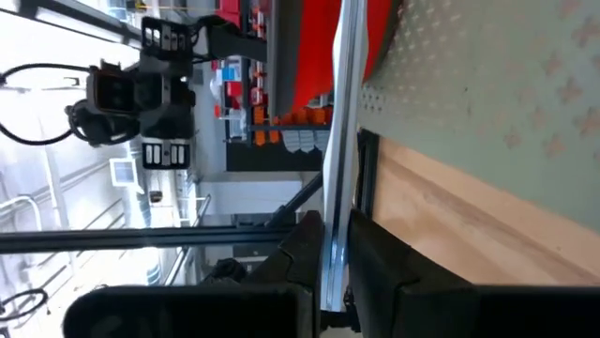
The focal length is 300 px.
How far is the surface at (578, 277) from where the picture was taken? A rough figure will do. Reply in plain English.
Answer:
Its depth is about 0.23 meters.
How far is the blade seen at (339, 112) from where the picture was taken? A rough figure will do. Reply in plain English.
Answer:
Its depth is about 0.09 meters.
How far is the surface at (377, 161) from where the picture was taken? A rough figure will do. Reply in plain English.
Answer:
Its depth is about 0.64 meters.
